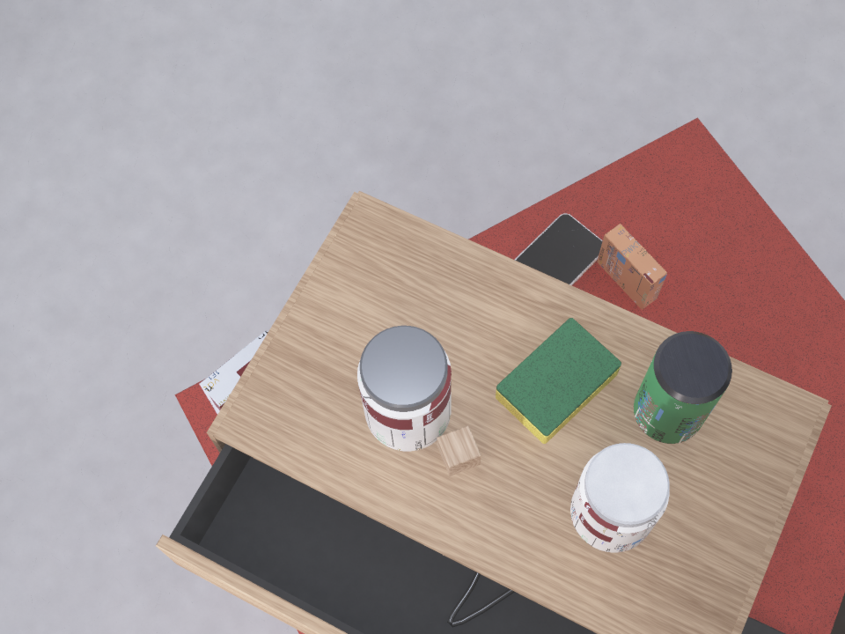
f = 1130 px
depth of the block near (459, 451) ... 1.0 m
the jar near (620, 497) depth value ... 0.9 m
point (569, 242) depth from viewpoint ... 1.5 m
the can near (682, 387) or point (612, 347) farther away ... Point (612, 347)
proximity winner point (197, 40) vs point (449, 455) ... Point (449, 455)
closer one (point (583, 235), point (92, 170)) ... Point (583, 235)
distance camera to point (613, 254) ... 1.4 m
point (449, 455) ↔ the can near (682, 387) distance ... 0.2 m
